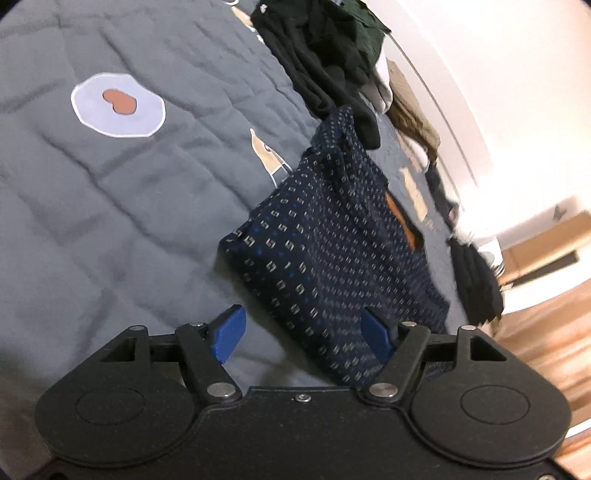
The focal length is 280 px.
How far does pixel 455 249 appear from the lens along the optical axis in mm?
1049

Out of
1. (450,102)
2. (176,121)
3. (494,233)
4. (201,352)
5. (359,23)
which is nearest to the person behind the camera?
(201,352)

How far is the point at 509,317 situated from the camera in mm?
1359

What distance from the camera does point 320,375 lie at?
0.580 feet

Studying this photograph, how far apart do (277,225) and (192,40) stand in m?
0.23

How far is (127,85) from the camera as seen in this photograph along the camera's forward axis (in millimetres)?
137

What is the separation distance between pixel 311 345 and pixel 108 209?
0.14 metres

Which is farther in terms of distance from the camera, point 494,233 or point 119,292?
point 494,233

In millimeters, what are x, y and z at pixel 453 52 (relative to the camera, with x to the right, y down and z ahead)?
(925, -1176, 1202)

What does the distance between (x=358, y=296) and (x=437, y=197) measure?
1.25 meters

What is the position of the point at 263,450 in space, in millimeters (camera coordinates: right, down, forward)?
(-8, 40, 42)

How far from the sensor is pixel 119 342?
7.6 cm

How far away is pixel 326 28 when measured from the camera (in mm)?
461

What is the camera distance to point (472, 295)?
86.5 cm

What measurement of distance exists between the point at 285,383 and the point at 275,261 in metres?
0.07

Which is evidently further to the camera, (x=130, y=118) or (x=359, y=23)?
(x=359, y=23)

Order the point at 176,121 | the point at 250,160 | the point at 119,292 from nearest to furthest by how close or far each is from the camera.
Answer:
the point at 119,292
the point at 176,121
the point at 250,160

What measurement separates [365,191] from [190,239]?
277mm

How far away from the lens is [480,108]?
1.35m

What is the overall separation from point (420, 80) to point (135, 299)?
1777mm

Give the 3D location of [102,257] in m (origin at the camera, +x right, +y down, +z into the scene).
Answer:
(-0.092, 0.006, 0.102)

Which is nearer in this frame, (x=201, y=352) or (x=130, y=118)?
(x=201, y=352)

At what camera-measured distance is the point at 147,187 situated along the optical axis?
13.3 cm
